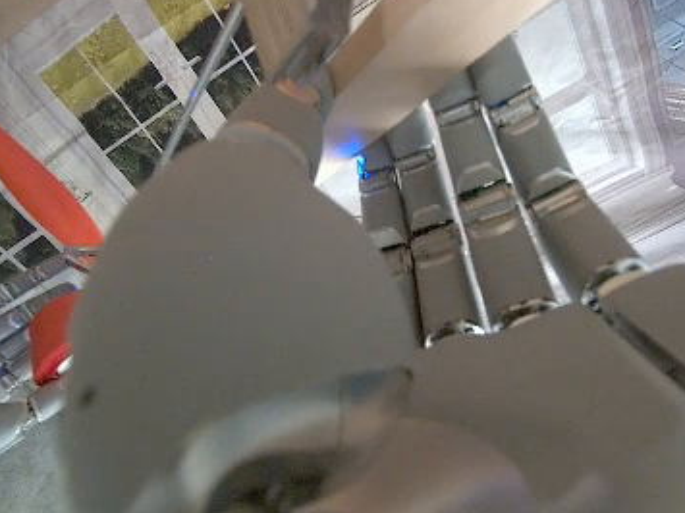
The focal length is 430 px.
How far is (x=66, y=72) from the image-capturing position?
25.54 inches

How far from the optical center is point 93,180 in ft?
2.395

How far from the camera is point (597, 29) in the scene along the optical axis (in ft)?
1.928

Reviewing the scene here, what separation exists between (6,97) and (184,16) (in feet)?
0.976

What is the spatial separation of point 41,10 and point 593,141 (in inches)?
32.44

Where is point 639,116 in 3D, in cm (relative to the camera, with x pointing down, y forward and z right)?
(-20.4, 64.0, 47.3)

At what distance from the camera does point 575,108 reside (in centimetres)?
64.0

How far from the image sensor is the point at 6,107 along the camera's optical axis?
676mm

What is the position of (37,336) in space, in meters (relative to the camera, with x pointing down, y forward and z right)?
(0.058, 0.366, -0.242)

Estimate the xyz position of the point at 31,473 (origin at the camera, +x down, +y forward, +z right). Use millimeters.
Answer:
(405, 944, -628)

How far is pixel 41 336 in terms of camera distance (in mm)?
364

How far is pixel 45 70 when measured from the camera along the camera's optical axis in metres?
0.648

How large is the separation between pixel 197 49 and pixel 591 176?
648mm

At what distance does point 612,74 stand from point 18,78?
88.3 cm

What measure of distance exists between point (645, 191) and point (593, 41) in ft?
0.887

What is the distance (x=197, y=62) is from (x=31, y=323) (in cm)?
40.9

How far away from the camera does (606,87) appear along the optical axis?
62.3 centimetres

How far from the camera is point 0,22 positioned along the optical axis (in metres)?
0.553
